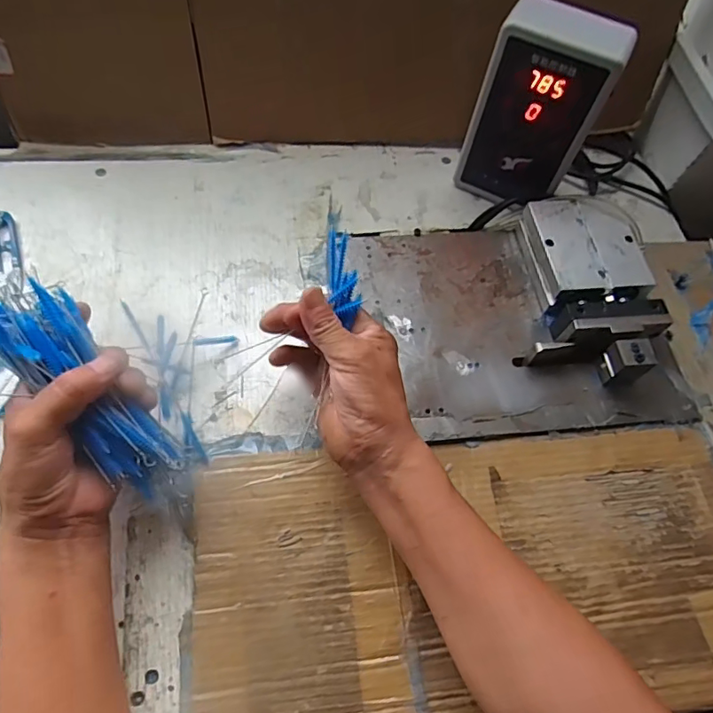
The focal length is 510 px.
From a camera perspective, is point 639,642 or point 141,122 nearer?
point 639,642

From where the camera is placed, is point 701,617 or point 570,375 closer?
point 701,617

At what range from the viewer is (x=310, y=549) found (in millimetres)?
390

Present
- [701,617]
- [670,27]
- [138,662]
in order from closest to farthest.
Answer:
[138,662], [701,617], [670,27]

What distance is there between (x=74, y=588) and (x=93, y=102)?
1.697 feet

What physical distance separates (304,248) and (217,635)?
364mm

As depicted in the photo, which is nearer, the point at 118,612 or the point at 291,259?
the point at 118,612

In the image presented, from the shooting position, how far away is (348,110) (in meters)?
0.64

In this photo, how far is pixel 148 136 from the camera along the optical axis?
0.60 meters

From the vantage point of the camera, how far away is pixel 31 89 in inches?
21.94

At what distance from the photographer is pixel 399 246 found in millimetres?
536

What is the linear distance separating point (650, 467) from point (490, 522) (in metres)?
0.16

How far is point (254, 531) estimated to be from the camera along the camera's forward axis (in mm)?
391

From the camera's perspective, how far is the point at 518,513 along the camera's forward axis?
0.42 metres

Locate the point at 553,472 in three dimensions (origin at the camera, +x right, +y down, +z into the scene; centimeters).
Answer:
(16.8, 9.9, 43.5)

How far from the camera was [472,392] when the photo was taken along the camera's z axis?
0.46 meters

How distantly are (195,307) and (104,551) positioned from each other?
9.22 inches

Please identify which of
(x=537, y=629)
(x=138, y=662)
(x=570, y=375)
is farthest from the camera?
(x=570, y=375)

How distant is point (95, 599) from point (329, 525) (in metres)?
0.17

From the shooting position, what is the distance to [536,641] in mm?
303

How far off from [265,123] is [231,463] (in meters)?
0.42

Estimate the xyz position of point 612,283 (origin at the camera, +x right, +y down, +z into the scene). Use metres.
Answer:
(0.237, -0.068, 0.481)

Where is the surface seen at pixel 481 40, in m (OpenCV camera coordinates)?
(0.135, -0.345, 0.569)
